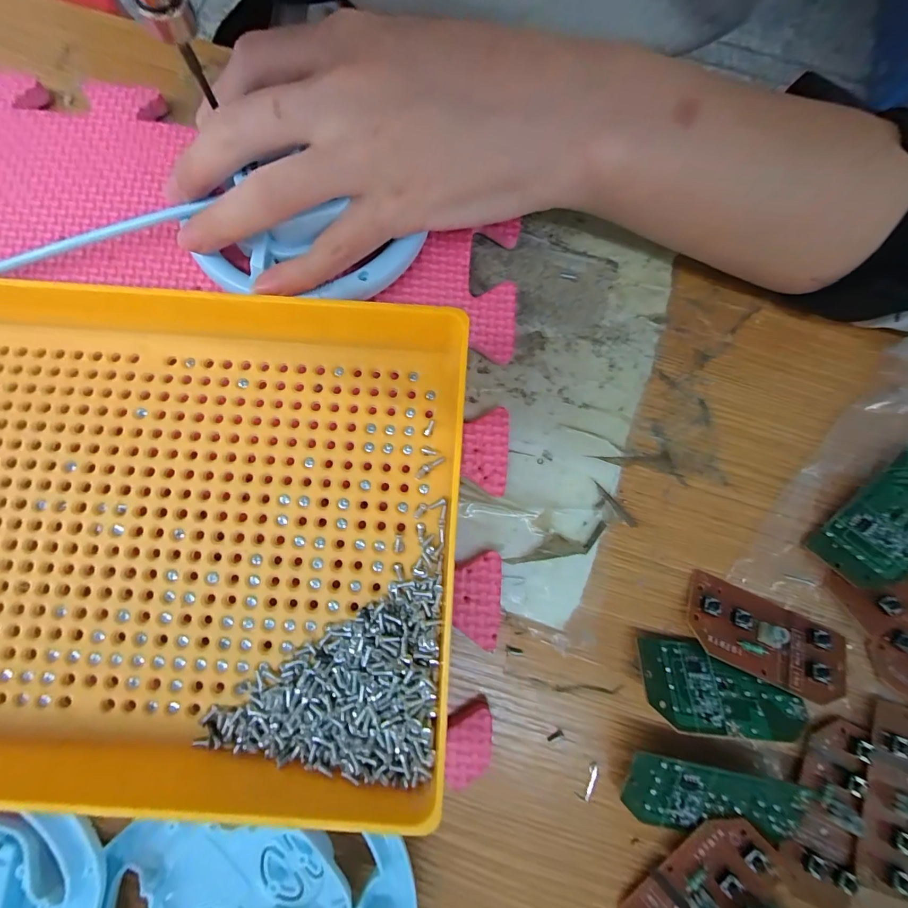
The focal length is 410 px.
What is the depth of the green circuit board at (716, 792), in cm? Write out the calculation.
Edges: (624, 783), (802, 820)
Real size ≈ 6.3 cm
Apparent size = √((802 − 624)² + (820 − 783)²) = 182 px
Distance from the camera = focal length × real size ÷ apparent size = 410 × 6.3 ÷ 182 = 14.2 cm
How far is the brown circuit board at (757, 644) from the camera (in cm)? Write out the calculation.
Edges: (687, 604), (846, 676)
Real size ≈ 6.5 cm
Apparent size = √((846 − 687)² + (676 − 604)²) = 175 px
Distance from the camera = focal length × real size ÷ apparent size = 410 × 6.5 ÷ 175 = 15.2 cm
